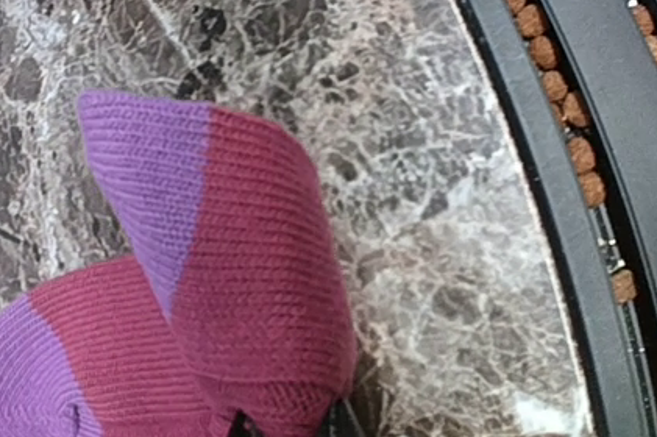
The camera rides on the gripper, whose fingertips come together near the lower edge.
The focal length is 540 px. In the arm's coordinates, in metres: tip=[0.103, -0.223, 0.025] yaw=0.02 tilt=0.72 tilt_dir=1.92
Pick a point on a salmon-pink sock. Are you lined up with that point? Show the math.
Salmon-pink sock: pixel (211, 191)
Spot straight below the gripper: (296, 423)
Gap right in the image: about -0.007 m
Gap up in the image: about 0.042 m
Image right, in the arm's axes = (cos(yaw), sin(yaw)) = (cos(0.02), sin(0.02)) = (1.000, 0.020)
Image up, in the arm's axes = (-sin(yaw), cos(yaw)) = (-0.020, 1.000)
Move = gap right * image right + gap up * image up = -0.007 * (1.000, 0.020) + 0.042 * (-0.020, 1.000) = (-0.008, 0.042) m
Goal = tip + move = (0.103, -0.223) + (-0.008, 0.042) = (0.095, -0.181) m
Length of the move = sqrt((-0.008)^2 + 0.042^2) = 0.043 m
Lined up (within 0.02 m)? 0.043 >= 0.02, so no
